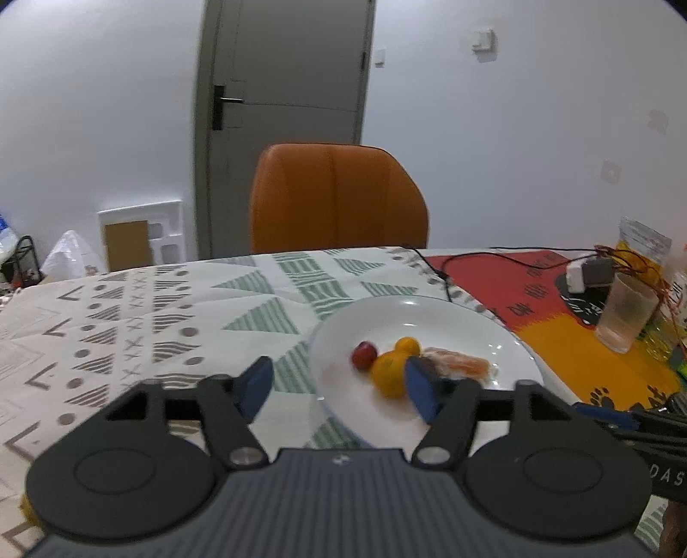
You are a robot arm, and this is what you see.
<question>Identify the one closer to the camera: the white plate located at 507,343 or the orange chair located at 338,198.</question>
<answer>The nearer one is the white plate.</answer>
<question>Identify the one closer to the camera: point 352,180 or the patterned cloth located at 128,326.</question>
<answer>The nearer one is the patterned cloth located at 128,326.</answer>
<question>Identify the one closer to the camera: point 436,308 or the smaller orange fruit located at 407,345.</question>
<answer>The nearer one is the smaller orange fruit located at 407,345.</answer>
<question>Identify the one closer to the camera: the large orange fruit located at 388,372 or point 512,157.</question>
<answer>The nearer one is the large orange fruit located at 388,372.</answer>
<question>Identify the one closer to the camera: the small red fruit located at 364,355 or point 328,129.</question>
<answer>The nearer one is the small red fruit located at 364,355.</answer>
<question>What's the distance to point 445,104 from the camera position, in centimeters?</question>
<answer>Roughly 102.9 cm from the viewpoint.</answer>
